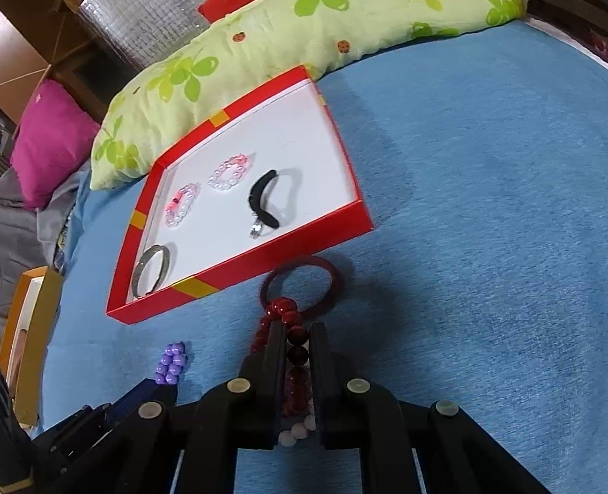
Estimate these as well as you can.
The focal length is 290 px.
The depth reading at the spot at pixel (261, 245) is 7.0 in.
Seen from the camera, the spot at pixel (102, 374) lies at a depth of 9.6 in.
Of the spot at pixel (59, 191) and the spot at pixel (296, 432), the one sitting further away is the spot at pixel (59, 191).
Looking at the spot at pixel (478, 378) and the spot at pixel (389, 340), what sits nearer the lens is the spot at pixel (478, 378).
